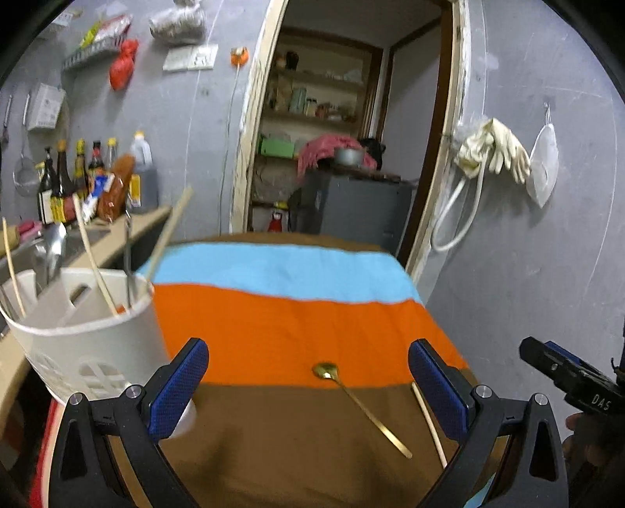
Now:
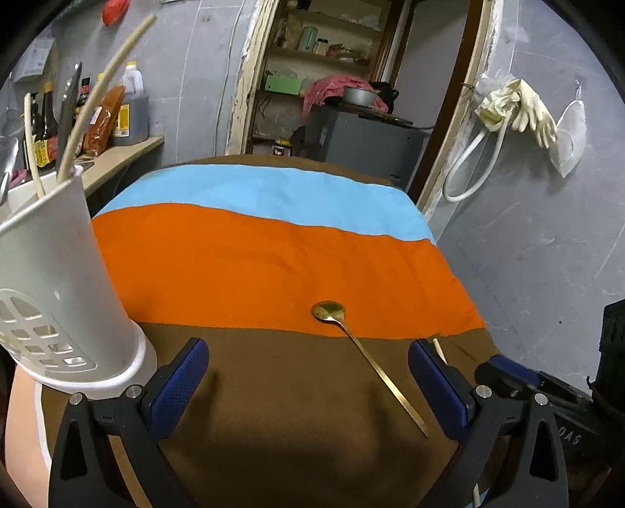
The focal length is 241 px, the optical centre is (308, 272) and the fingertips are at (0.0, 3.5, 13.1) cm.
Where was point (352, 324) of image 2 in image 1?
[344, 378]
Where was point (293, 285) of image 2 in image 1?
[296, 350]
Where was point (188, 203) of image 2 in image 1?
[206, 284]
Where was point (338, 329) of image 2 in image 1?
[333, 383]
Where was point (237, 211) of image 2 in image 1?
[248, 290]
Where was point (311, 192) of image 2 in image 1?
[309, 268]
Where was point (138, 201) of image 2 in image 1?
[161, 281]
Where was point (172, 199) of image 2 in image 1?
[192, 280]
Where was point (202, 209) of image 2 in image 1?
[219, 289]
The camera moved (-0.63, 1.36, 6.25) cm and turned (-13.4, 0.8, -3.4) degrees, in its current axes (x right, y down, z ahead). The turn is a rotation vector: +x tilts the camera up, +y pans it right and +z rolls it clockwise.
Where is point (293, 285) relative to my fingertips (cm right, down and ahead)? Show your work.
Match in image 1: (296, 350)
Lens distortion: small
Corrected for the turn = (296, 350) rotated by (13.4, -0.8, 3.4) degrees = (290, 290)
Shift in y = 290 − 285 = 5 px, too small to triangulate
Depth ≈ 21.3 cm
Right of the camera = (x − centre x) × depth ÷ focal length = (293 − 308) × 21.3 ÷ 241 = -1.3 cm
Down from the camera = (y − centre y) × depth ÷ focal length = (285 − 272) × 21.3 ÷ 241 = 1.1 cm
From the fingertips = (right, down, depth) − fingertips = (-1.3, 1.1, 21.3) − (0.0, 3.5, 13.1) = (-1.3, -2.4, 8.2) cm
Is that point where the fingertips would close? no
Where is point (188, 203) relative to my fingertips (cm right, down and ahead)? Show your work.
Match in image 1: (206, 284)
Lens distortion: too large to triangulate
Depth ≈ 25.1 cm
Right of the camera ≈ -14.3 cm
Down from the camera ≈ -8.1 cm
From the fingertips = (right, down, depth) − fingertips = (-14.3, -8.1, 25.1) − (0.0, 3.5, 13.1) = (-14.3, -11.6, 12.0) cm
Is that point where the fingertips would close? no
